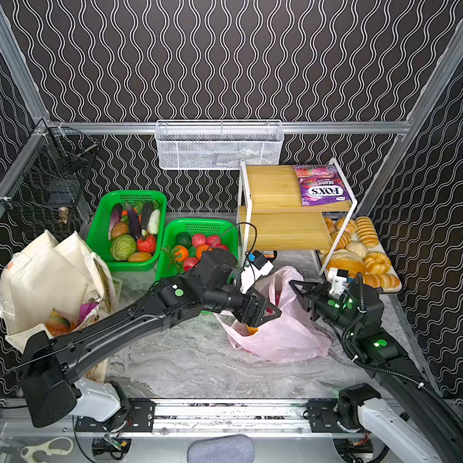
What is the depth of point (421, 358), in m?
0.905
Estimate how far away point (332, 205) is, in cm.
79.2
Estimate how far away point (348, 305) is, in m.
0.600
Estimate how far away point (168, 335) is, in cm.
90.4
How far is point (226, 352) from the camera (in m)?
0.871
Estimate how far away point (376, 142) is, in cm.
100.5
